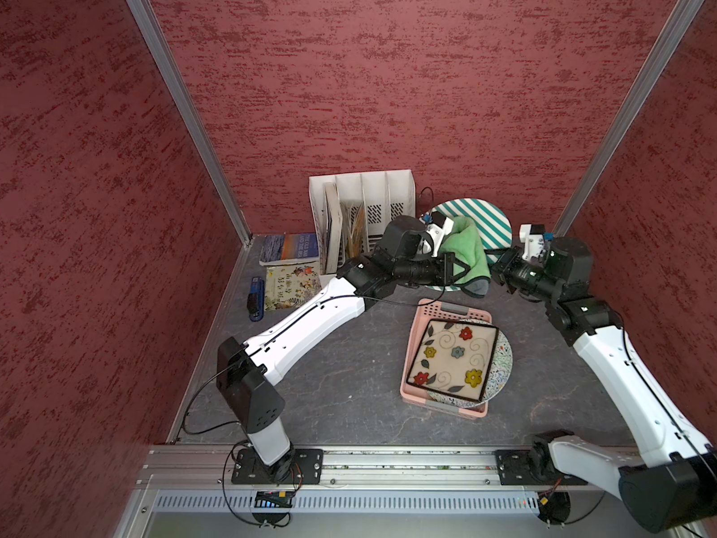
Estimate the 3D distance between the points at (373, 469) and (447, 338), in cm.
38.0
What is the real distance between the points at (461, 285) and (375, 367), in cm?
38.8
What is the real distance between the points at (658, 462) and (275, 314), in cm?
92.9
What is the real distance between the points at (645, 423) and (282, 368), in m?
0.486
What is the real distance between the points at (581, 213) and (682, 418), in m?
0.862
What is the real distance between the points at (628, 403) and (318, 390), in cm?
68.5
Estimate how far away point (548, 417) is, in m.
0.834
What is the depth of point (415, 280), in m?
0.604
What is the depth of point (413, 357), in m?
0.921
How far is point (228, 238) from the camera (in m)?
1.149
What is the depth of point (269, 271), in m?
1.115
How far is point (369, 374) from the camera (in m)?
0.898
